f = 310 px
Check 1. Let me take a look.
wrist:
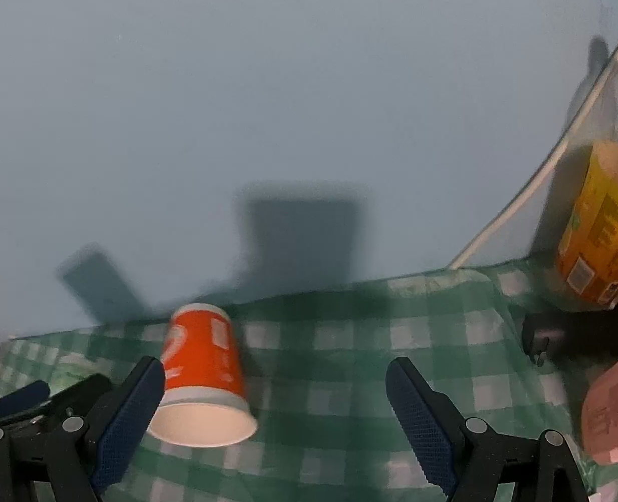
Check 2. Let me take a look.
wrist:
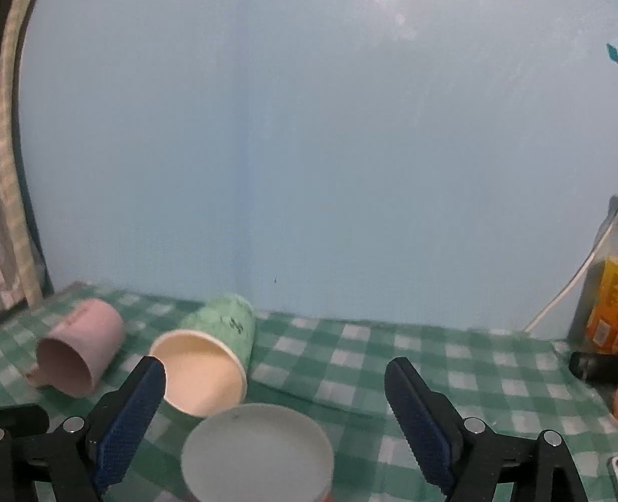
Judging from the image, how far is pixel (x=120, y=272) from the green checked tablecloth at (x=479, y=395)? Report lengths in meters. 0.559 m.
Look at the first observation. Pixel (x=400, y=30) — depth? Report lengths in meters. 0.133 m.
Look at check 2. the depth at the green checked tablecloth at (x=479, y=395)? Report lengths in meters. 0.264 m.
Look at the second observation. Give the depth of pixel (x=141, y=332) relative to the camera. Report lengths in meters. 0.350 m.
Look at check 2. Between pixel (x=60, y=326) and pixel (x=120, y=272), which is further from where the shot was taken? Pixel (x=120, y=272).
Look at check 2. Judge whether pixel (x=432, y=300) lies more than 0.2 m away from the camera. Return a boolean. True
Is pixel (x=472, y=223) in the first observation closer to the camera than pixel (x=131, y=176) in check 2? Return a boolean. True
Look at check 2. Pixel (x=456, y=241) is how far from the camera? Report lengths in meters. 0.358 m.
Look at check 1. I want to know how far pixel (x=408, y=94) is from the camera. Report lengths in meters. 0.163 m.
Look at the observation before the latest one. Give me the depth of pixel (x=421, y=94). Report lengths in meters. 0.163 m.
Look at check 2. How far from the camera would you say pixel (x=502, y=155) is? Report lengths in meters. 0.316 m.
